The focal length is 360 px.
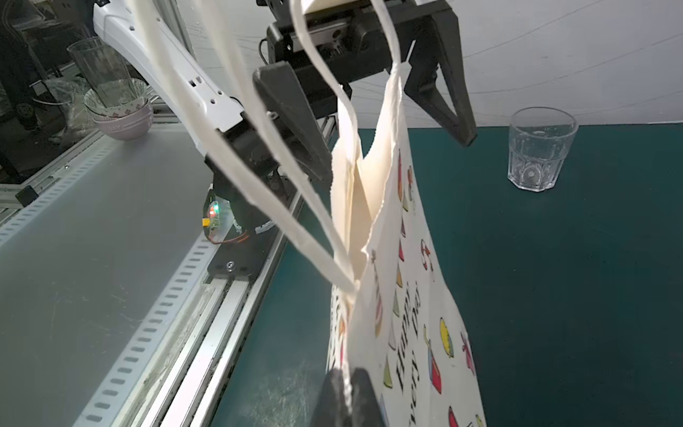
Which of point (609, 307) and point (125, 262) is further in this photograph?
point (125, 262)

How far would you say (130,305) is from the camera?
455mm

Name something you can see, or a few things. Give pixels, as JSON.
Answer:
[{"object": "bag", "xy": [416, 346]}]

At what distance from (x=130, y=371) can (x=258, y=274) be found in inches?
6.43

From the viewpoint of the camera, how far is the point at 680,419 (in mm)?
311

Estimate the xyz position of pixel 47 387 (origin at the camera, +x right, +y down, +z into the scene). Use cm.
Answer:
(-31.0, 16.9, 38.8)

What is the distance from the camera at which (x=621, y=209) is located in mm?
486

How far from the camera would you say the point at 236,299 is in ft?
1.44

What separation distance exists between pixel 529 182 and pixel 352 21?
420 mm

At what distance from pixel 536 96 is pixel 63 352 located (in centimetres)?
77.7

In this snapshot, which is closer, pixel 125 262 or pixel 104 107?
pixel 125 262

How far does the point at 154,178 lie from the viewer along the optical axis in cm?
65.8

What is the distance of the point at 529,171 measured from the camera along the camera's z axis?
51.1 cm

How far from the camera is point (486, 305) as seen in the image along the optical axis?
40.6cm

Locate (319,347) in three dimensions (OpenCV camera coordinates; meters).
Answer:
(-0.022, 0.132, 0.391)

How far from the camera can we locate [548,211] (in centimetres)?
49.8

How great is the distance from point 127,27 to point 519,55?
0.58 meters

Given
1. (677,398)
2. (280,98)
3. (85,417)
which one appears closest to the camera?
(280,98)
